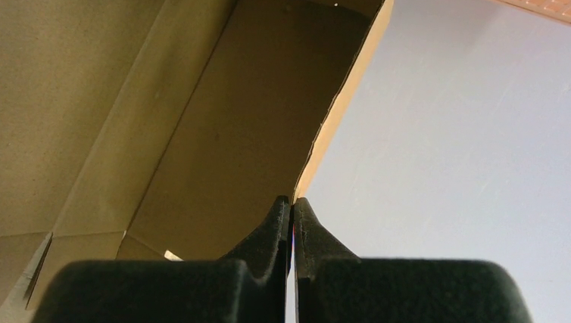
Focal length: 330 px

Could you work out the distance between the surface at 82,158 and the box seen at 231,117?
0.084 m
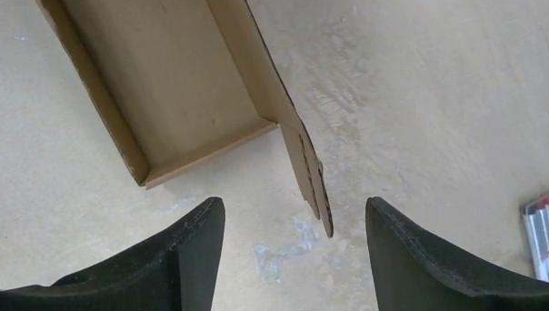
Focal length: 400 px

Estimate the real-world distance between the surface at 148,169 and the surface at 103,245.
0.065 m or so.
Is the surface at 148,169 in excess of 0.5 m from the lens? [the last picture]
no
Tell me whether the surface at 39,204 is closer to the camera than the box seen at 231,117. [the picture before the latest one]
yes
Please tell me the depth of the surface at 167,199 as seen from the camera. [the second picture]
Roughly 0.296 m.
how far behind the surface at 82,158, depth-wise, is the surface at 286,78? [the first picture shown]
The gap is 0.039 m.
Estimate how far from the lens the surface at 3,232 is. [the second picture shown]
That's 0.278 m.
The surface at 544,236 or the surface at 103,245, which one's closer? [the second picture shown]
Pretty sure it's the surface at 103,245.
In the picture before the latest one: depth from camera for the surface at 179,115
Maybe 0.216 m.
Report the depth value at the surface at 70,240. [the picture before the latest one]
It's 0.176 m away.
